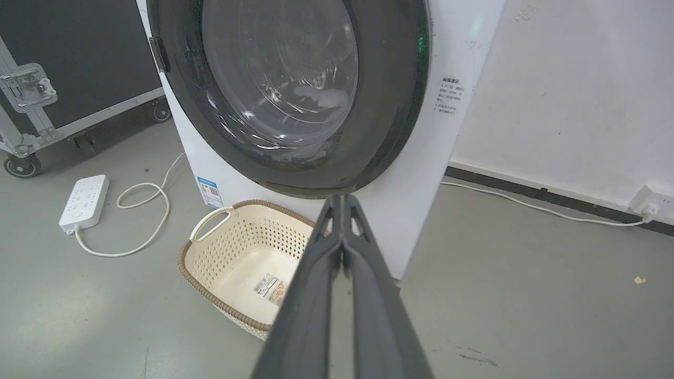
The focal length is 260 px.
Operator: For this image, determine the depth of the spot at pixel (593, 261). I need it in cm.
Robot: 71.0 cm.
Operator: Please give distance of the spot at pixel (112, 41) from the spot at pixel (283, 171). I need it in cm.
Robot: 100.9 cm.
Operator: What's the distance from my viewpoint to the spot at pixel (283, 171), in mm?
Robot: 497 mm.
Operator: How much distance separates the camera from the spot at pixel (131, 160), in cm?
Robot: 102.3 cm.
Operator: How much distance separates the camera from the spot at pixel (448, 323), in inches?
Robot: 22.7 in.
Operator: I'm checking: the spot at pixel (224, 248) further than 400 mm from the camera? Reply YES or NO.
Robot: YES.
